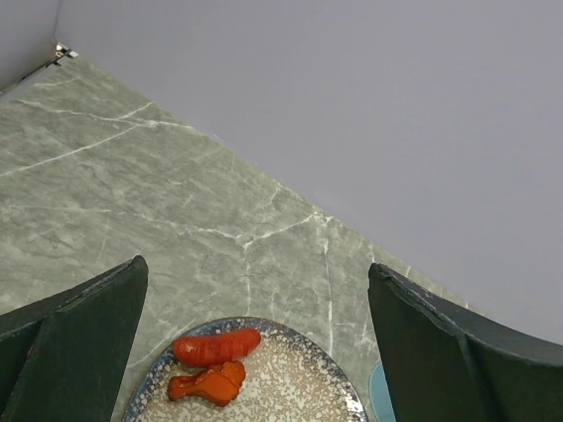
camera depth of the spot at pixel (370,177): 60.3 cm
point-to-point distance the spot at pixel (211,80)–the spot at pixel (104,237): 26.9 cm
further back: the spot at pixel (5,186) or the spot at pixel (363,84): the spot at pixel (363,84)
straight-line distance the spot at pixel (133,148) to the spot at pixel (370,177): 34.5 cm
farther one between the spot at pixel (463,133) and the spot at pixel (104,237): the spot at pixel (463,133)
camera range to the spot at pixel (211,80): 54.5 cm
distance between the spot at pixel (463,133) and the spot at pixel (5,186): 55.0 cm
